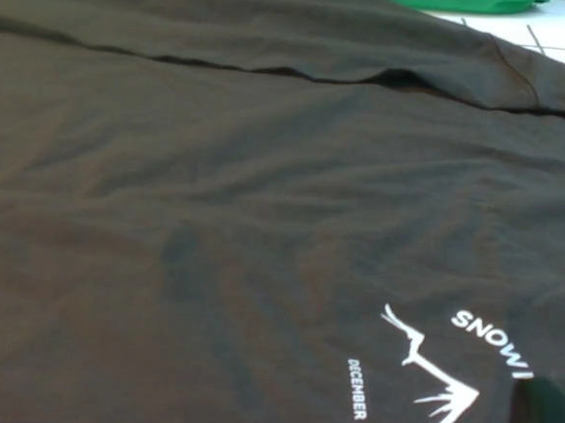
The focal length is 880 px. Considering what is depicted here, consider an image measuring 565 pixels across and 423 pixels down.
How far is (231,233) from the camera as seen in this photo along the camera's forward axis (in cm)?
38.5

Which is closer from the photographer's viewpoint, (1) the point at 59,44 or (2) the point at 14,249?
(2) the point at 14,249

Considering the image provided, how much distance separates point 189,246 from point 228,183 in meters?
0.050

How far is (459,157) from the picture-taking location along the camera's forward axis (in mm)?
457

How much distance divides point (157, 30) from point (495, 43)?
8.27 inches

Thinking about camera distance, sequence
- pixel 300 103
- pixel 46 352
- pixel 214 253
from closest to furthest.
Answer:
pixel 46 352 → pixel 214 253 → pixel 300 103

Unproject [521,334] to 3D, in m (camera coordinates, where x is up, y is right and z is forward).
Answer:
(-0.049, 0.095, 0.348)

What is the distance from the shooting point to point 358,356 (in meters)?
0.331

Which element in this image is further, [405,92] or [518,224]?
[405,92]

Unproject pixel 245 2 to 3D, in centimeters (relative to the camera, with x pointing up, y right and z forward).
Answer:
(13.0, -2.3, 55.2)

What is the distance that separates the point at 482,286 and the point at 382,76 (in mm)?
189

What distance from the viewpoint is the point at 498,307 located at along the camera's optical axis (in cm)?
36.1

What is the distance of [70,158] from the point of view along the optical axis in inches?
16.42

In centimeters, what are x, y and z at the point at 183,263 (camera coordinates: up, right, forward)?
(-2.1, -4.0, 36.6)

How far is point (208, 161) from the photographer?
0.428 metres

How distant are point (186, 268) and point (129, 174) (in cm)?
7.2

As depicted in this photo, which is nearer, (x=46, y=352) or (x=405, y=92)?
(x=46, y=352)

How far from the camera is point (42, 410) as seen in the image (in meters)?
0.298

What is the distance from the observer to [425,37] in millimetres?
549

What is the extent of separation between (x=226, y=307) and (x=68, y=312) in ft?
0.193

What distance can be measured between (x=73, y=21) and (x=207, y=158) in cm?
16.0

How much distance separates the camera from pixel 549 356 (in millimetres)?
339

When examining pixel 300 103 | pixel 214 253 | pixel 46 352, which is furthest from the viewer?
pixel 300 103
